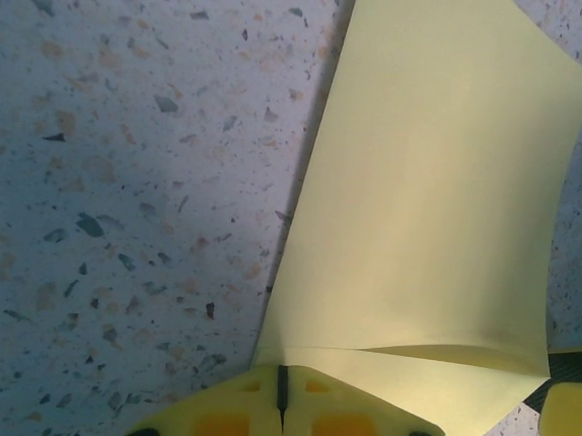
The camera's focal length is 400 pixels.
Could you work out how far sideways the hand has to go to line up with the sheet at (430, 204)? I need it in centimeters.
right by 3.9
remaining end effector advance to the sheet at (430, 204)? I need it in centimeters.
3.2
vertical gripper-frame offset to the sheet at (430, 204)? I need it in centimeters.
up by 3.4
